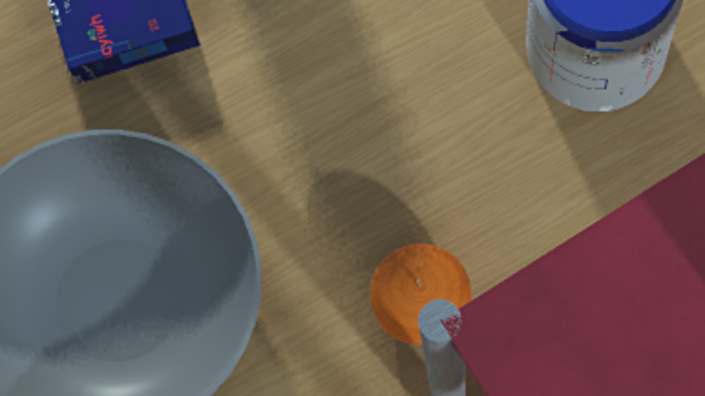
How far away does the bowl @ 101,285 sit from the point where this was shot? 1.21 m
distance point 227,77 and point 274,276 0.13 m
What depth would a depth sensor at the camera report for point 274,276? 1.21 m
What distance is point 72,272 from the camera at? 1.21 m
In this picture, how far from the camera is point 41,159? 1.19 m
what depth is point 156,369 at 1.19 m
